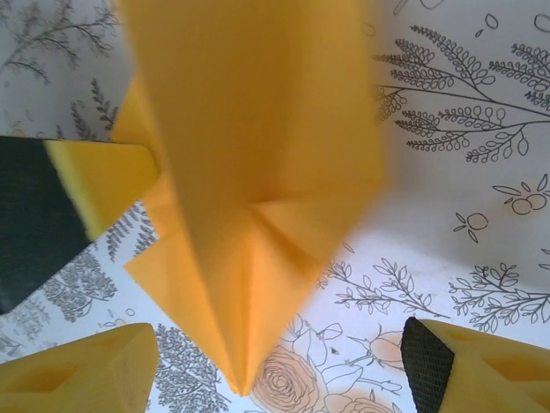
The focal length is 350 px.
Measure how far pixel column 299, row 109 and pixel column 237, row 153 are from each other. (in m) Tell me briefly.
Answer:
The real-world distance between pixel column 299, row 109 and pixel column 237, row 153 is approximately 0.029 m.
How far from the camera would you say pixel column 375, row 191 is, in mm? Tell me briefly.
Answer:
Pixel column 375, row 191 lies at roughly 121 mm from the camera.
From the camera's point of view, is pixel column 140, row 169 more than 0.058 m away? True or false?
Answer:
true
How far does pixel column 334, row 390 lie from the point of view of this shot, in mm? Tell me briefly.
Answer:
From the lens, pixel column 334, row 390 is about 147 mm away.
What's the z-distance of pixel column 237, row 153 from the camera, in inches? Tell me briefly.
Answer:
Along the camera's viewing axis, pixel column 237, row 153 is 5.2 in out.
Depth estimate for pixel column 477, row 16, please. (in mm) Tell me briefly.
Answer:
The estimated depth of pixel column 477, row 16 from the camera is 98 mm.
